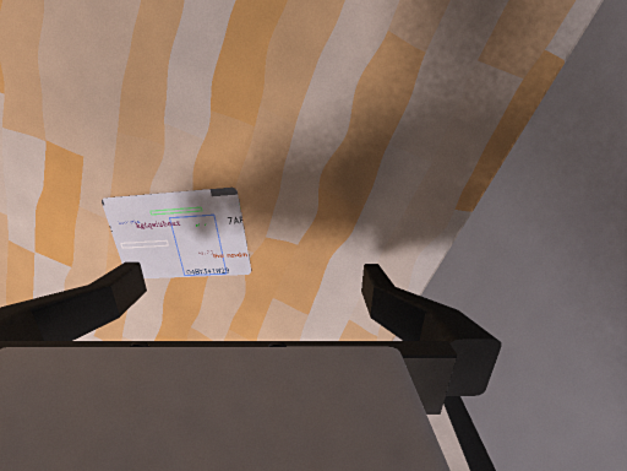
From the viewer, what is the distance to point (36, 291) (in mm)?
187

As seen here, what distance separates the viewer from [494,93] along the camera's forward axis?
4.79 inches

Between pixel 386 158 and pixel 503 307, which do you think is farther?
pixel 503 307

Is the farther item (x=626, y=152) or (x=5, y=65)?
(x=626, y=152)

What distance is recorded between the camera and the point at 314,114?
132 mm

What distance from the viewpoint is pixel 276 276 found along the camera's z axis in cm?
16.3

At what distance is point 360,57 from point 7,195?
22.6 centimetres

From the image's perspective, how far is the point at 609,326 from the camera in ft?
0.692

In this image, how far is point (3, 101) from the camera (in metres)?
0.147

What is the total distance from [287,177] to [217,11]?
0.268 ft

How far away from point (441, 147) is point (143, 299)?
20.5 cm

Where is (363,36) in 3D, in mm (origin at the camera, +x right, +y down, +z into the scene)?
(23, -91, 120)

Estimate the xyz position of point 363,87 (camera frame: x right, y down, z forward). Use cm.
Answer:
(2.4, -7.1, 12.7)

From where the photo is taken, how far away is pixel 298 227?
15.2 cm

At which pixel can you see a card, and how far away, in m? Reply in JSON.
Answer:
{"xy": [180, 232], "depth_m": 0.160}

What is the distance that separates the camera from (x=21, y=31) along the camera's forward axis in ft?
0.442

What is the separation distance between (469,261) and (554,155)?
0.175 m

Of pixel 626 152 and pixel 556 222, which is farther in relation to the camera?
pixel 556 222
